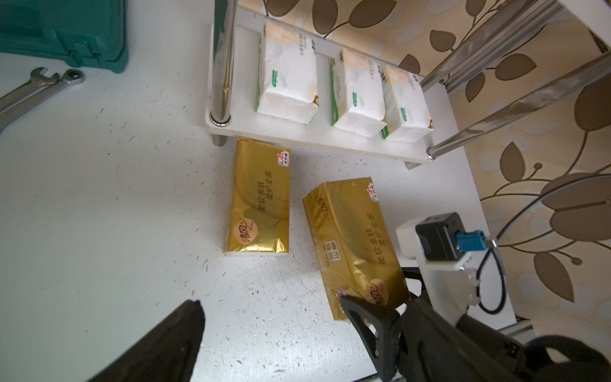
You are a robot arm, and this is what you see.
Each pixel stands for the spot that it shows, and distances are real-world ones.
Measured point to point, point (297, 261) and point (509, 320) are 59.1 centimetres apart.
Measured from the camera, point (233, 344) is 29.8 centimetres away.
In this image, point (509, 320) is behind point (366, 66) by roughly 14.0 centimetres.
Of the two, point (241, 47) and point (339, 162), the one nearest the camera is point (241, 47).
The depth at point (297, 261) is 36.6 centimetres.
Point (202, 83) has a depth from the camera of 39.1 centimetres.
